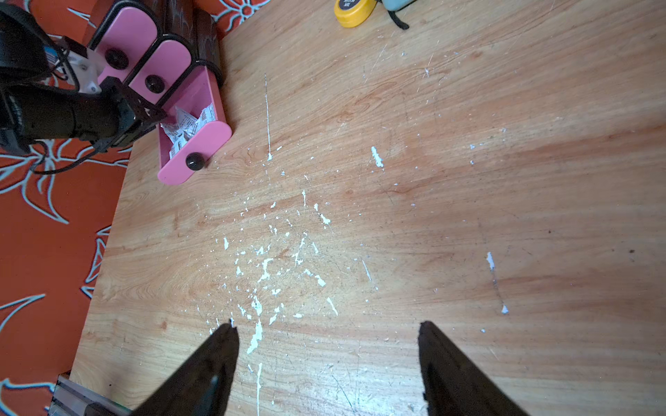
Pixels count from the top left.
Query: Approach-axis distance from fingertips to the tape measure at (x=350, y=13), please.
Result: Around 33.5 centimeters to go.
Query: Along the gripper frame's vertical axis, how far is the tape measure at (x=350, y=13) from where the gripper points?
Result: The TCP, moving up or down in the end effector's frame to center on the tape measure at (x=350, y=13), needs to go 16.3 centimeters up.
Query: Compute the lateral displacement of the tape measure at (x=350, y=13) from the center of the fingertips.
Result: Roughly 3.0 centimeters right for the tape measure at (x=350, y=13).
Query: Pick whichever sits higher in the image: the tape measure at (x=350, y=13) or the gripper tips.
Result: In the image, the tape measure at (x=350, y=13) appears higher than the gripper tips.
